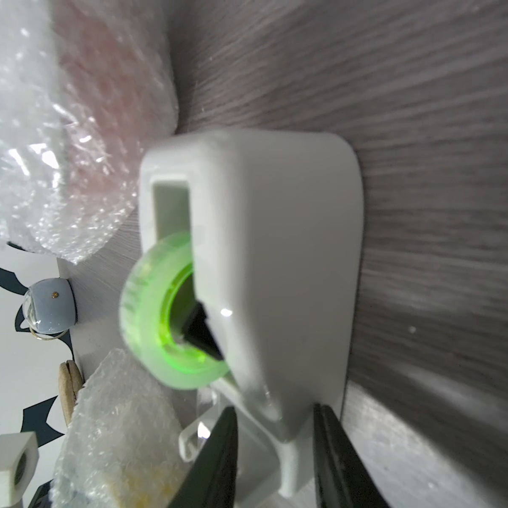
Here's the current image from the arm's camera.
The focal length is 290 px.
Sliding the green tape roll straight sideways out of the frame, which way is the shorter trip, right or left?
(A) right
(B) left
(B) left
Pulling the plastic bag @ (71, 64) toward the side edge of the photo it's farthest from: right or left?
(A) right
(B) left
(A) right
